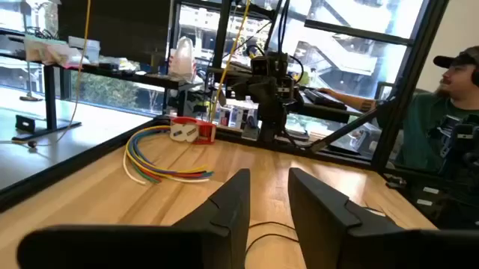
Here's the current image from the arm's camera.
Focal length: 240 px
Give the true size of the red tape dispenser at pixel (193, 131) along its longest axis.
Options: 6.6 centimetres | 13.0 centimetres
13.0 centimetres
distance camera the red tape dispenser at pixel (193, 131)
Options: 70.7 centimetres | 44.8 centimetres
70.7 centimetres
